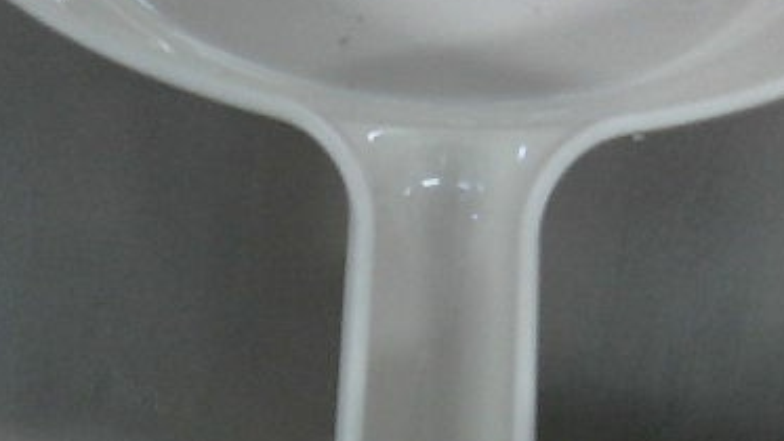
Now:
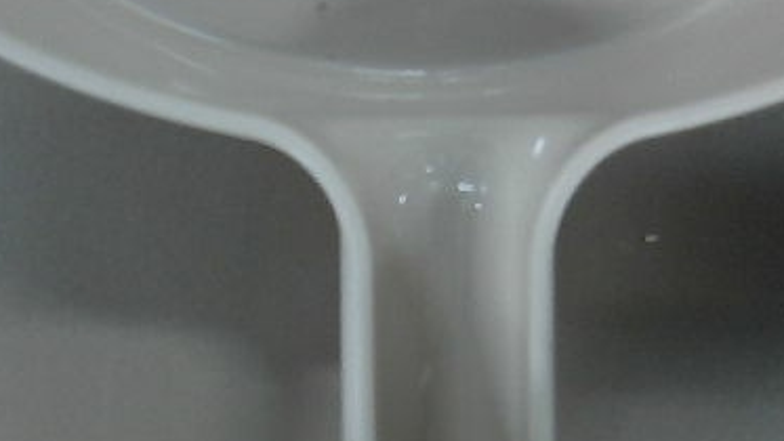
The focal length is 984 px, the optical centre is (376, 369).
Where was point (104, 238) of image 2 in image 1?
[91, 122]
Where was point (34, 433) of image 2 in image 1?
[3, 330]
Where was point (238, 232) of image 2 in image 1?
[225, 120]
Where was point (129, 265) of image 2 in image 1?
[114, 151]
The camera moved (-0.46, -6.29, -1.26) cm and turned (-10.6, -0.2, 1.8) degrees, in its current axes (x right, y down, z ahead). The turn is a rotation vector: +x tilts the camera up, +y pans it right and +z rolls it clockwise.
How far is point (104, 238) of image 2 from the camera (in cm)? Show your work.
In image 1: (91, 122)
Lens distortion: small
Without the rotation = (91, 122) rotated by (10.6, 0.2, -1.8) degrees = (65, -73)
Shift in y = -73 - 238 = -311 px
Pixels from centre = -73 - 369 = -442 px
Depth = (focal length * move down - pixels from centre * move ahead) / shift = (984 * (-6.29) - (-442) * (-1.26)) / (-311) = (-6189.36 - 556.92) / (-311) = -6746.28 / (-311) = 21.7 cm
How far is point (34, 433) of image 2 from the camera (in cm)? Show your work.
In image 1: (3, 330)
Lens distortion: small
Without the rotation = (3, 330) rotated by (10.6, 0.2, -1.8) degrees = (-6, 157)
Shift in y = 157 - 433 = -276 px
Pixels from centre = 157 - 369 = -212 px
Depth = (focal length * move down - pixels from centre * move ahead) / shift = (984 * (-6.29) - (-212) * (-1.26)) / (-276) = (-6189.36 - 267.12) / (-276) = -6456.48 / (-276) = 23.4 cm
